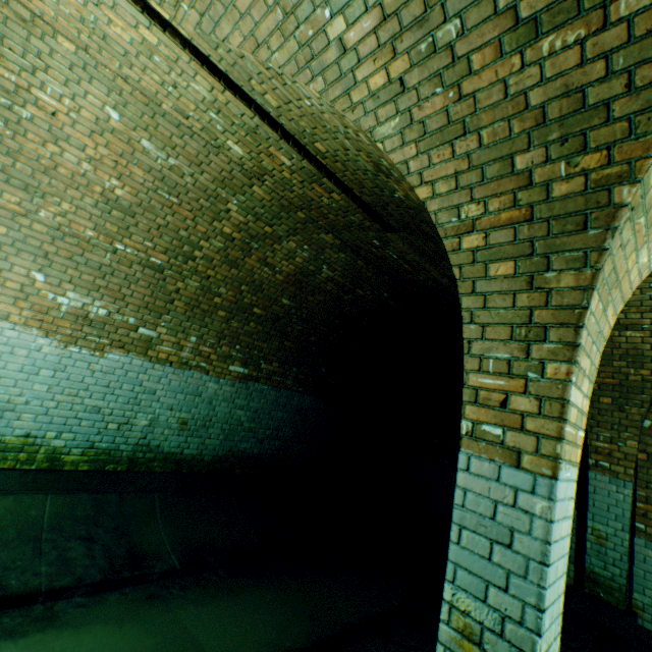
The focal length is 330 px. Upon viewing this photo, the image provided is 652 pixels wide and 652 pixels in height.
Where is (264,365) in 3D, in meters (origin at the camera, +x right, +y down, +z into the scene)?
(-1.18, 0.75, 6.23)

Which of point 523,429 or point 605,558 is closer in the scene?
point 523,429

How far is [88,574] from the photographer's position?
10.8 feet

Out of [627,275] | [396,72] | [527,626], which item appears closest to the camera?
[527,626]

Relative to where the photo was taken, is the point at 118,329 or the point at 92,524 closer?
the point at 92,524

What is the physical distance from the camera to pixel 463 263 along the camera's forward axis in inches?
80.2

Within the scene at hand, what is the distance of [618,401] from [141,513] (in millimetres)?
6878

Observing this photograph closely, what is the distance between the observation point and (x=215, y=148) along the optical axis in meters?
3.76

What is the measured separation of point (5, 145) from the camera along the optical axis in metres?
3.41

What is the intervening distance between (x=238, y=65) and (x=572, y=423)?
11.2ft

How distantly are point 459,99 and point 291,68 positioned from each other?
4.19 ft

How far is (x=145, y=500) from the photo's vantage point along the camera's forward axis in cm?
460

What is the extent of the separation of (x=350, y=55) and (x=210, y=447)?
558 cm

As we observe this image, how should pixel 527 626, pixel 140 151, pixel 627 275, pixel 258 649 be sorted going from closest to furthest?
pixel 527 626, pixel 627 275, pixel 258 649, pixel 140 151

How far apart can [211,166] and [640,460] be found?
23.1 feet

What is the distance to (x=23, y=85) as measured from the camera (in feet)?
10.2

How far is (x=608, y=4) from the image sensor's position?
4.47 feet

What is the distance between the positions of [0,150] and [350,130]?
146 inches

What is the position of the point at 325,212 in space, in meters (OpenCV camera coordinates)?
(-0.01, -1.52, 4.35)

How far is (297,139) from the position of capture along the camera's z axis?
335 centimetres

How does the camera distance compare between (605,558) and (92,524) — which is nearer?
(92,524)

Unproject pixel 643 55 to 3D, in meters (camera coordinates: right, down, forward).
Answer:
(1.32, -1.12, 1.35)

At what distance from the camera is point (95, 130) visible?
139 inches
